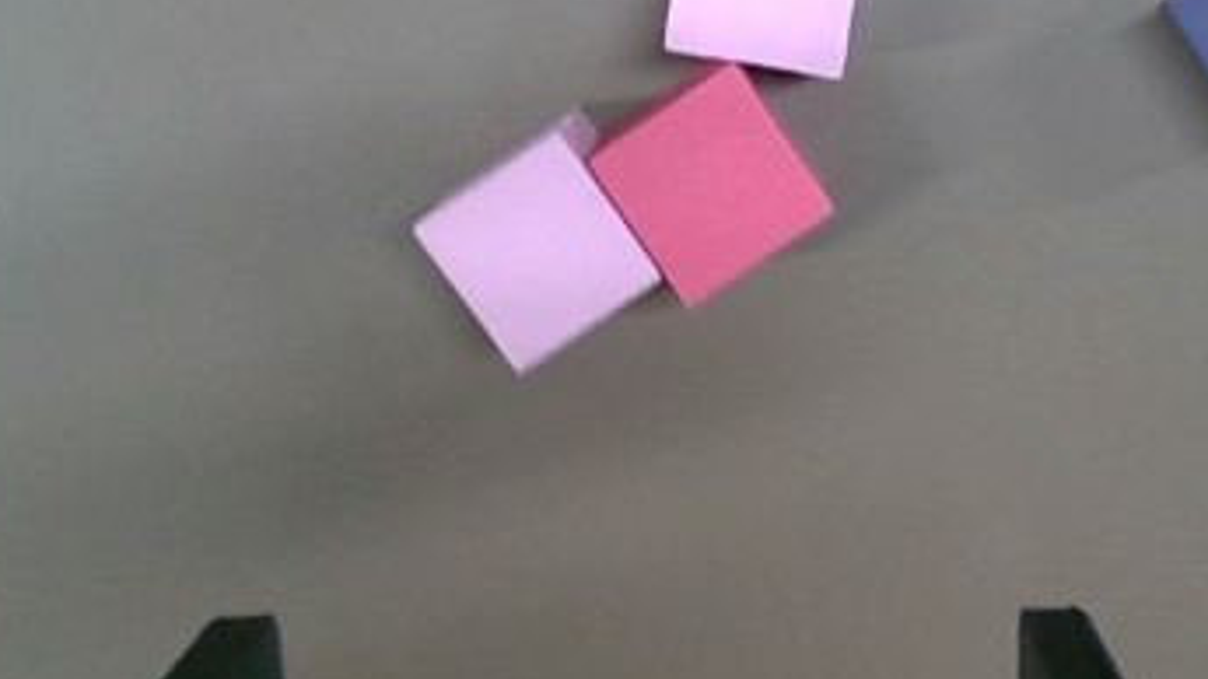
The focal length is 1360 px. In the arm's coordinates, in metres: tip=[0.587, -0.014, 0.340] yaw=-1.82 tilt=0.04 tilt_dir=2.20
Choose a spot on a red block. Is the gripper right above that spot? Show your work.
Red block: pixel (709, 176)
Spot straight below the gripper: (723, 201)
Error right in the image ≈ -0.004 m
Error up in the image ≈ 0.008 m
Image right, in the arm's axes = (cos(yaw), sin(yaw)) = (cos(-1.82), sin(-1.82)) = (-0.247, -0.969)
Image up, in the arm's axes = (-sin(yaw), cos(yaw)) = (0.969, -0.247)
Move = error right × image right + error up × image up = -0.004 × (-0.247, -0.969) + 0.008 × (0.969, -0.247) = (0.009, 0.002) m
Goal = tip + move = (0.587, -0.014) + (0.009, 0.002) = (0.596, -0.012) m
Length of the move = √(0.009² + 0.002²) = 0.009 m
Lined up (within 0.02 m)? 0.009 < 0.02, so yes
